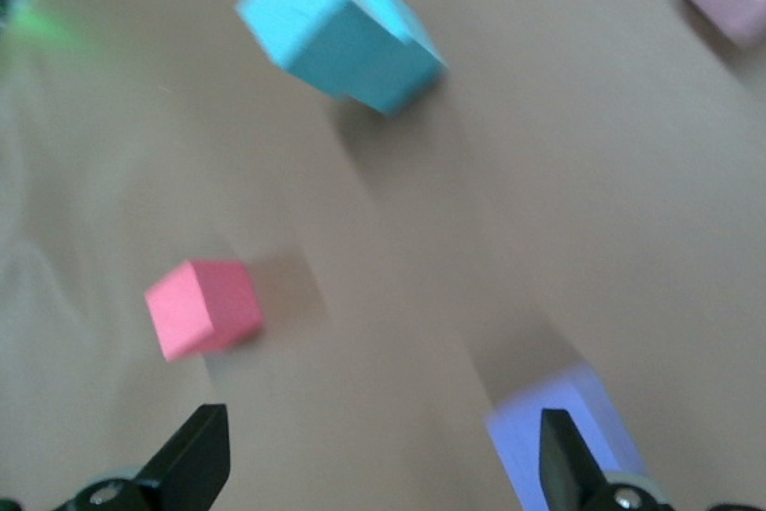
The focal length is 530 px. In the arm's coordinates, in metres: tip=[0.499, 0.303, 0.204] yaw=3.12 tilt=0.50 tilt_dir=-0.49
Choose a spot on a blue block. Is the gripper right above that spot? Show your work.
Blue block: pixel (577, 392)
Where the gripper would land: (543, 344)
Error right in the picture ≈ 0.031 m
Error up in the picture ≈ -0.018 m
Picture right, in the arm's axes = (cos(yaw), sin(yaw)) = (cos(3.12), sin(3.12)) = (-1.000, 0.022)
Picture up, in the arm's axes = (-sin(yaw), cos(yaw)) = (-0.022, -1.000)
Move = error right * picture right + error up * picture up = 0.031 * (-1.000, 0.022) + (-0.018) * (-0.022, -1.000) = (-0.031, 0.019) m
Goal = tip + move = (0.499, 0.303) + (-0.031, 0.019) = (0.468, 0.322) m
Length of the move = sqrt((-0.031)^2 + 0.019^2) = 0.036 m
Lined up (within 0.02 m)? 0.036 >= 0.02, so no
